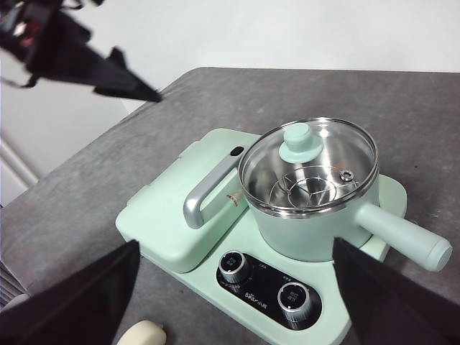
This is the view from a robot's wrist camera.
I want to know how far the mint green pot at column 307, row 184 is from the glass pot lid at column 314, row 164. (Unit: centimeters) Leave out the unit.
2.3
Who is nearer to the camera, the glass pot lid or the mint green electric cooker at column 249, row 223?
glass pot lid
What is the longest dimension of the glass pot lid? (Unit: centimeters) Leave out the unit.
15.1
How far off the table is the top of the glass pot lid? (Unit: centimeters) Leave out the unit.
18.7
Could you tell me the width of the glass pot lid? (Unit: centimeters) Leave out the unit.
10.0
